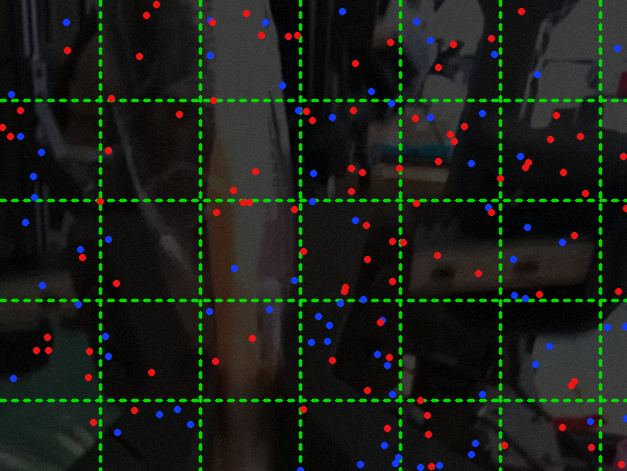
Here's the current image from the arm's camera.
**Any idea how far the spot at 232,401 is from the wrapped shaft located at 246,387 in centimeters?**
0.3 centimetres.

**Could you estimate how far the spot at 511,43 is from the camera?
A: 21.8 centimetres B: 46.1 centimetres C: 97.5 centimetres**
B: 46.1 centimetres

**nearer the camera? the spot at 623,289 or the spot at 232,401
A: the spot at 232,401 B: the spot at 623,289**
A: the spot at 232,401

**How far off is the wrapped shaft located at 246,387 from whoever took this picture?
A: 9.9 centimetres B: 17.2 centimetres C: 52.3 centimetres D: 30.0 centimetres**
A: 9.9 centimetres

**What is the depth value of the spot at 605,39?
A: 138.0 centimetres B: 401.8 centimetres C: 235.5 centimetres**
B: 401.8 centimetres

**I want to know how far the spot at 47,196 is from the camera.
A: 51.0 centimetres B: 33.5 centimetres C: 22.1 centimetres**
A: 51.0 centimetres

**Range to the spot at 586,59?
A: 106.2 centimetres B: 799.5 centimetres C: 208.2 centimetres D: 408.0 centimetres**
D: 408.0 centimetres

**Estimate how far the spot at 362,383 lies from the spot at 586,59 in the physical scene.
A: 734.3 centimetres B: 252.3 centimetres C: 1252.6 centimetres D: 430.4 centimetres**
D: 430.4 centimetres

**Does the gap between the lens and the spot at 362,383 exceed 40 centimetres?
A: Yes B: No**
B: No

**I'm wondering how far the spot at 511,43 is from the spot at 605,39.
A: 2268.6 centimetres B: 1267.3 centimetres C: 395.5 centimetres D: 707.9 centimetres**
C: 395.5 centimetres

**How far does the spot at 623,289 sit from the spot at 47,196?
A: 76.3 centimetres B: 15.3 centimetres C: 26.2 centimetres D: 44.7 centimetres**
D: 44.7 centimetres

